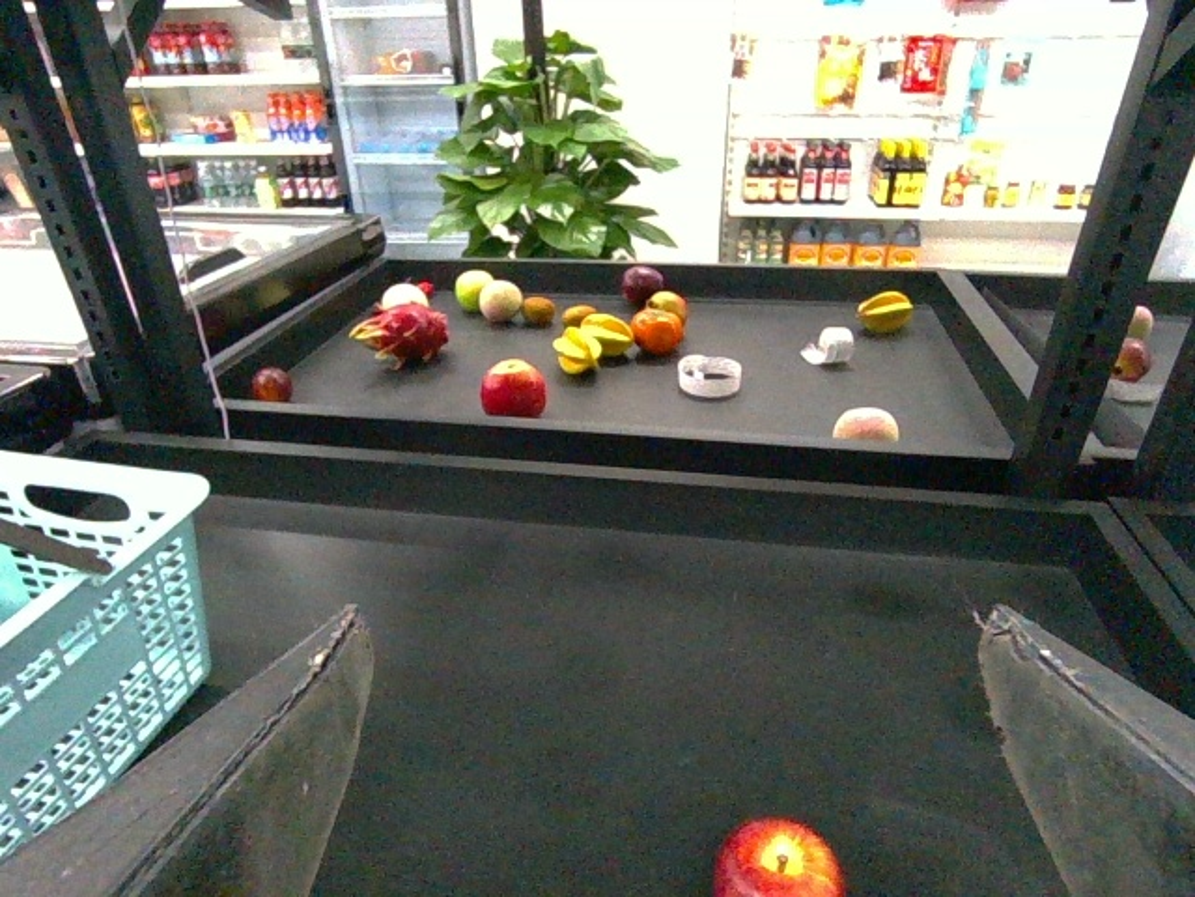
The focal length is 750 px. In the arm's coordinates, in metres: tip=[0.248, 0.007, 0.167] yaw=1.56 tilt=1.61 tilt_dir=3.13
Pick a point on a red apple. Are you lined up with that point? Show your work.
Red apple: at (779, 862)
Going straight down, the gripper lands: below the image
Offset right in the image ≈ 0.091 m
Offset up in the image ≈ 0.209 m
Image right, in the arm's axes = (cos(yaw), sin(yaw)) = (cos(1.56), sin(1.56)) = (0.011, 1.000)
Image up, in the arm's axes = (-sin(yaw), cos(yaw)) = (-1.000, 0.011)
Move = offset right × image right + offset up × image up = 0.091 × (0.011, 1.000) + 0.209 × (-1.000, 0.011) = (-0.208, 0.093) m
New position = tip + move = (0.248, 0.007) + (-0.208, 0.093) = (0.040, 0.100) m
Distance to move = √((-0.208)² + 0.093²) = 0.228 m
Lined up (within 0.02 m)? 0.228 ≥ 0.02, so no
